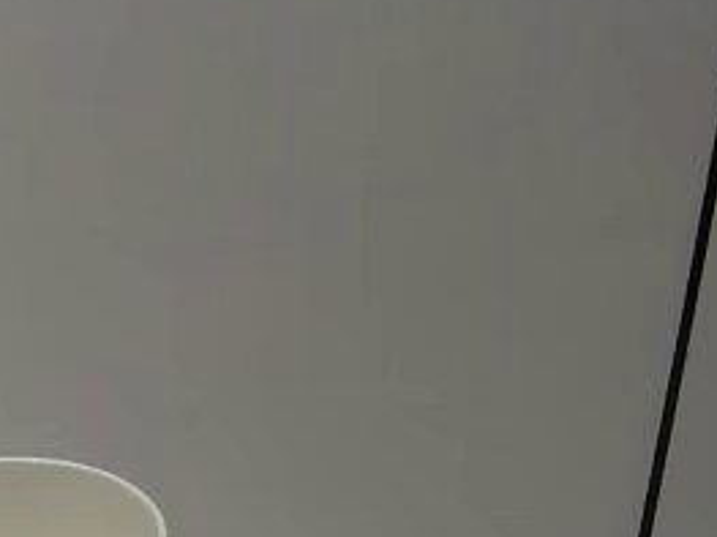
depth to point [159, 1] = 395 millimeters
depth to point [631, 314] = 411 millimeters
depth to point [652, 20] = 382 millimeters
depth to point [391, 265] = 415 millimeters
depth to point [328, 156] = 405 millimeters
